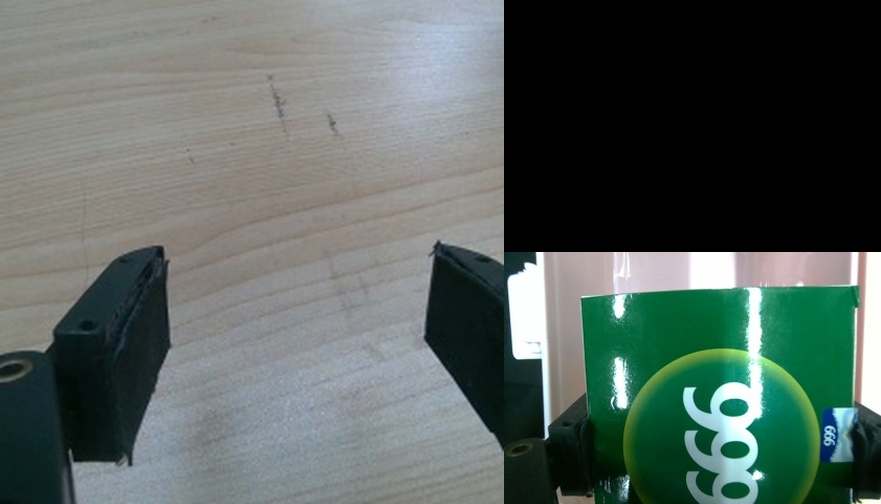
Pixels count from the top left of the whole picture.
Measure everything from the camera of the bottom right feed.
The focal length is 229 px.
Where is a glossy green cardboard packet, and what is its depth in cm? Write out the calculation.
Position in the image: (718, 382)
Endpoints: (588, 394), (851, 394)
Apparent size = 851 − 588 = 263 px
Actual size ≈ 7.9 cm
Distance from the camera = focal length × actual size / apparent size = 229 × 7.9 / 263 = 6.9 cm
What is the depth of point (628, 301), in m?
0.065
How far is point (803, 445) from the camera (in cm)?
6.8
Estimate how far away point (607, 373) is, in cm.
6.8
